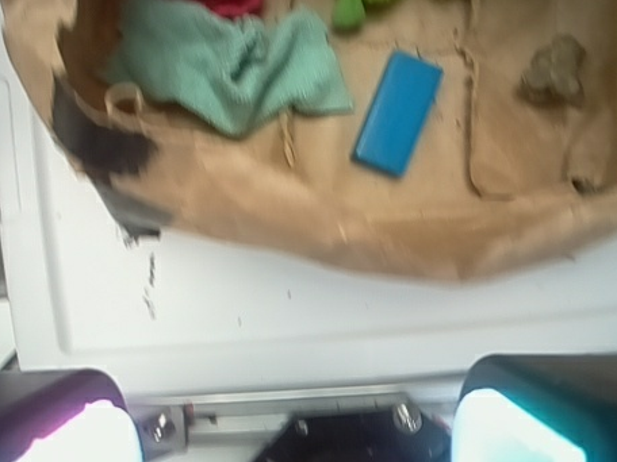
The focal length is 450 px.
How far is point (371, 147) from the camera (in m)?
0.251
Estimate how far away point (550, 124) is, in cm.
24.7
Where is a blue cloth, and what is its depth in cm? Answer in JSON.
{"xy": [234, 72], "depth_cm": 23.3}
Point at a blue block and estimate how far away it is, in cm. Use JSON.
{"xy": [405, 93], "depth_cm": 24.9}
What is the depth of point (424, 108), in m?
0.250
